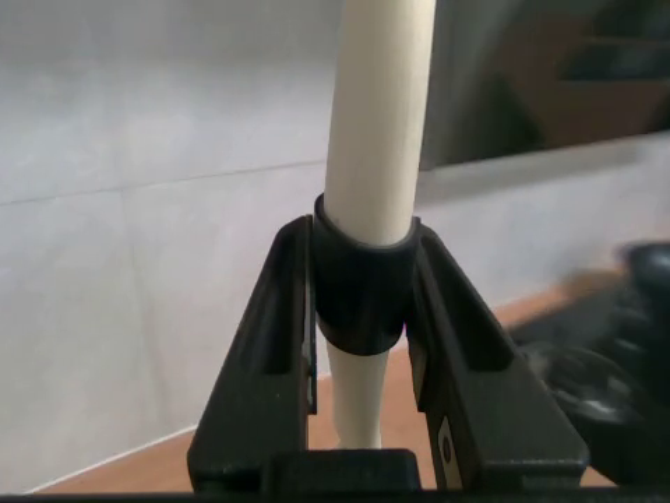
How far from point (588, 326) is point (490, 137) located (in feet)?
2.027

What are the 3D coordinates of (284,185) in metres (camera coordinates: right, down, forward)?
(-0.074, -0.095, 0.651)

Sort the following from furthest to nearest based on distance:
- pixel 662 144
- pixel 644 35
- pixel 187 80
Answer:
pixel 662 144 → pixel 644 35 → pixel 187 80

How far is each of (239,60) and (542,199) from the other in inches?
29.73

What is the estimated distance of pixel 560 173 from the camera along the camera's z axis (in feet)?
3.413

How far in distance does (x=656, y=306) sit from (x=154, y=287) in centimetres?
96.1

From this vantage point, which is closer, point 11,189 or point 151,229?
point 11,189

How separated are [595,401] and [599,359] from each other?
0.512ft

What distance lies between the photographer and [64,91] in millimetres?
468

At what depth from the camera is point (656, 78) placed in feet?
2.624

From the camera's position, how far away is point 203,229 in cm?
60.2

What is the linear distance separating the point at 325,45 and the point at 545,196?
2.148ft

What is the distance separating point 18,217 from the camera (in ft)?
1.567

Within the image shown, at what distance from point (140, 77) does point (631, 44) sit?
0.700 meters

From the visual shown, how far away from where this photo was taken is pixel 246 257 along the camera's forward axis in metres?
0.651

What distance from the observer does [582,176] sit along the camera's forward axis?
3.597 feet

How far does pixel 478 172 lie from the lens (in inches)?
34.48

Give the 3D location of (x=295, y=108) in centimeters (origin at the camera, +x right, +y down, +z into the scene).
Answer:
(-5.6, -19.6, 62.6)

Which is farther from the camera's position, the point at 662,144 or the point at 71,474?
the point at 662,144

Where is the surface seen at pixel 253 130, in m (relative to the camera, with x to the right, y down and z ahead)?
(-0.109, -0.159, 0.600)

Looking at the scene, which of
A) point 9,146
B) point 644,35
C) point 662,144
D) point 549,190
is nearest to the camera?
point 9,146

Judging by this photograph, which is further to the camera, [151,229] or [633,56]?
[633,56]

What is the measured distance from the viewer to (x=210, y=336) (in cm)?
65.6
